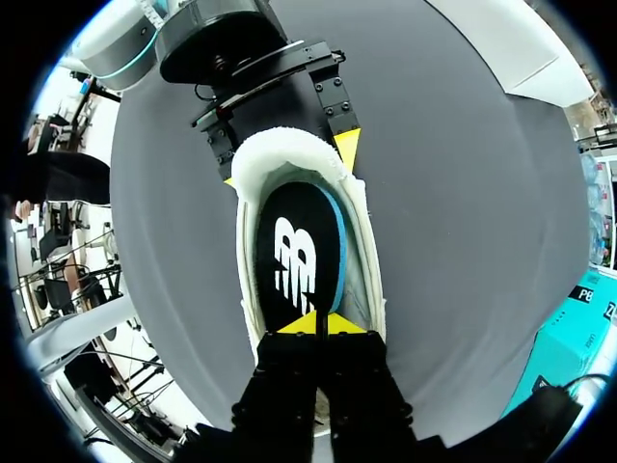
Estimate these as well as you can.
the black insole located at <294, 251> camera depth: 11.2 centimeters
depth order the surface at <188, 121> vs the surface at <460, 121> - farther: The surface at <188, 121>
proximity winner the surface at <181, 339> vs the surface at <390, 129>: The surface at <390, 129>
